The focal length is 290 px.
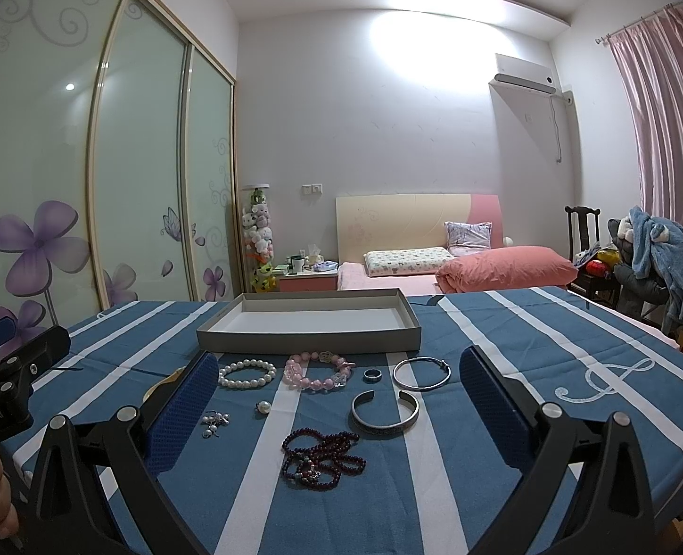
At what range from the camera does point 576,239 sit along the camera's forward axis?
201.0cm

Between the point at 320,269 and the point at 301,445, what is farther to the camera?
the point at 320,269

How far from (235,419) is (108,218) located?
1192mm

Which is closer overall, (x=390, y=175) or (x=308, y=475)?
(x=308, y=475)

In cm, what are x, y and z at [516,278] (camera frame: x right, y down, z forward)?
(82.3, 1.1, 119.2)

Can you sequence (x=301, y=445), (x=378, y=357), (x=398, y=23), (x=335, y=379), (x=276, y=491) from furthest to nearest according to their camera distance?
(x=398, y=23) > (x=378, y=357) > (x=335, y=379) > (x=301, y=445) > (x=276, y=491)

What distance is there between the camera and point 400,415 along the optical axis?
0.255m

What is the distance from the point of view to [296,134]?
227.6cm

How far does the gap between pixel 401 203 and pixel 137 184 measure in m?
1.929

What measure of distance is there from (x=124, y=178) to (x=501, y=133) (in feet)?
9.612

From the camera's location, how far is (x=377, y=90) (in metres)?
2.168

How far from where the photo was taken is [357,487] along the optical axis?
174 mm

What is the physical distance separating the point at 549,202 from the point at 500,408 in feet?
10.248

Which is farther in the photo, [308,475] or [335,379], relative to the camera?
[335,379]

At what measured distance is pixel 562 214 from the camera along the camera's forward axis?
7.610ft

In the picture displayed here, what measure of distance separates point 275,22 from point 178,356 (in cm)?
314.1

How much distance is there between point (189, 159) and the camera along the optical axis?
1.573 m

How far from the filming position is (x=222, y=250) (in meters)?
2.134

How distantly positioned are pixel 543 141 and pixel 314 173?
91.91 inches

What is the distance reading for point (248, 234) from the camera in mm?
2261

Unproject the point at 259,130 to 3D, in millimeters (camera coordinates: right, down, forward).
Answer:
(-731, -1290, 2270)

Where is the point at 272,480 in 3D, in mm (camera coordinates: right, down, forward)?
(-53, 158, 180)

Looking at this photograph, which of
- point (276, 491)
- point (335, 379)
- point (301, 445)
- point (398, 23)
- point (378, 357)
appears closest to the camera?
point (276, 491)
